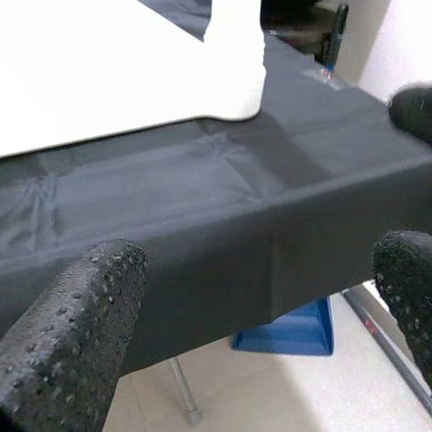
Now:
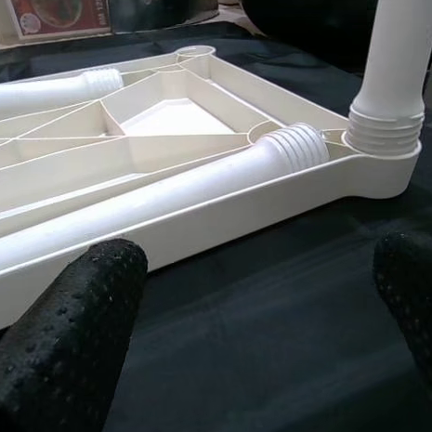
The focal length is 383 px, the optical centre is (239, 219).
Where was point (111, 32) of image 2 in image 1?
out of view
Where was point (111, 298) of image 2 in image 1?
on the gripper
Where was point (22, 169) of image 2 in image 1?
out of view
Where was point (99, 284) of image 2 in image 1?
on the gripper
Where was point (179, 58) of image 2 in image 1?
out of view
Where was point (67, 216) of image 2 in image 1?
out of view
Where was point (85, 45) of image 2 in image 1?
out of view
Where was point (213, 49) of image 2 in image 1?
out of view
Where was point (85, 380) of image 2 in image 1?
on the gripper
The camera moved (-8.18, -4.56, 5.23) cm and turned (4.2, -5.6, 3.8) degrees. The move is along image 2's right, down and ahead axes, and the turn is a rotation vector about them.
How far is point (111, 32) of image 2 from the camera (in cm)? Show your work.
Match in image 1: out of view, so can't triangulate
Depth: about 74.9 cm
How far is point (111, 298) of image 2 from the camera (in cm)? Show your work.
Match in image 1: it moves with the camera, so can't triangulate
Depth: about 7.7 cm
